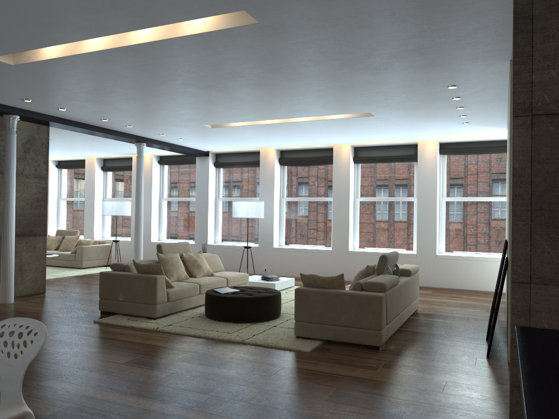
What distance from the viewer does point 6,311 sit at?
22.3ft

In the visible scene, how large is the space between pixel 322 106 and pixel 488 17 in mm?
3325

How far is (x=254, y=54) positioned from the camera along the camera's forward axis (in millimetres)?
4790

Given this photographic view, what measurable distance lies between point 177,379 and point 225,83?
345cm

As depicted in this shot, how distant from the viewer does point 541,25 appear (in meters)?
2.90

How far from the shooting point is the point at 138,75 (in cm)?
555

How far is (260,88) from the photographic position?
19.8ft

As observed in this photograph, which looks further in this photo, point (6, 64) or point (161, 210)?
point (161, 210)

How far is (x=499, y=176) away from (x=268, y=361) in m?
7.13

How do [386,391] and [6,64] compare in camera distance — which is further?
[6,64]

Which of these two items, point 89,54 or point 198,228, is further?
point 198,228

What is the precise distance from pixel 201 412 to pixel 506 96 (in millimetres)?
5347

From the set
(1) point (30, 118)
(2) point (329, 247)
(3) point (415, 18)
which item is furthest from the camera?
(2) point (329, 247)

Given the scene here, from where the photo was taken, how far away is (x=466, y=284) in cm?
961

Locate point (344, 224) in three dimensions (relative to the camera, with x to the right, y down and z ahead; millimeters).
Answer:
(1441, 332, 10695)

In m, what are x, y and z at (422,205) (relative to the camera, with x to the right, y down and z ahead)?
(2.95, -0.08, 10.00)

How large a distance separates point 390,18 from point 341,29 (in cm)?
44

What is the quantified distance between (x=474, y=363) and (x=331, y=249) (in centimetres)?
650

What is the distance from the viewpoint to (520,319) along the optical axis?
291cm

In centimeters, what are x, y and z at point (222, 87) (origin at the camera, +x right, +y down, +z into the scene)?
(-70, -152, 601)

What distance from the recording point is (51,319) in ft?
20.7

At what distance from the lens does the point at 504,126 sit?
8.22m

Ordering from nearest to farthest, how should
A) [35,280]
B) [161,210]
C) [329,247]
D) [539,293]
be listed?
[539,293], [35,280], [329,247], [161,210]
